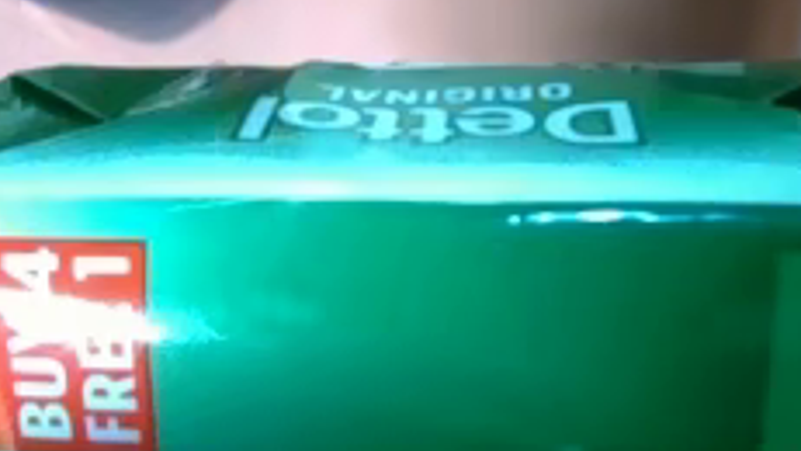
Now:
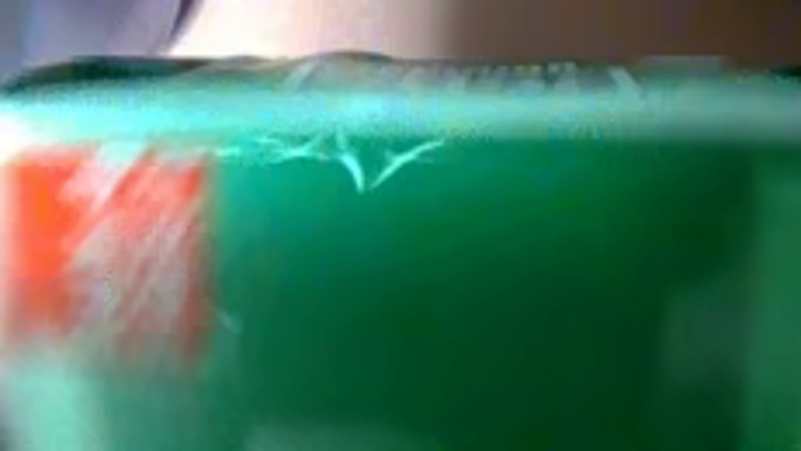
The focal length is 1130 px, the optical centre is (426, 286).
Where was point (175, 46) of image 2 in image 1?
[235, 2]
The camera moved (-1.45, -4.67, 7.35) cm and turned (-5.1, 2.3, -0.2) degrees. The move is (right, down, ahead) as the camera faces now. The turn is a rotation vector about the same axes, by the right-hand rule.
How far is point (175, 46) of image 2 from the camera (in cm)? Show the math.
Match in image 1: (235, 2)
Lens distortion: small
Corrected for the turn = (235, 2) rotated by (5.1, -2.3, 0.2) degrees = (183, -111)
Disparity in y = -111 - 46 = -157 px
Pixels from centre = -111 - 286 = -397 px
Depth = (focal length * move down - pixels from centre * move ahead) / disparity = (1130 * (-4.67) - (-397) * 7.35) / (-157) = (-5277.1 - (-2917.95)) / (-157) = -2359.15 / (-157) = 15.0 cm
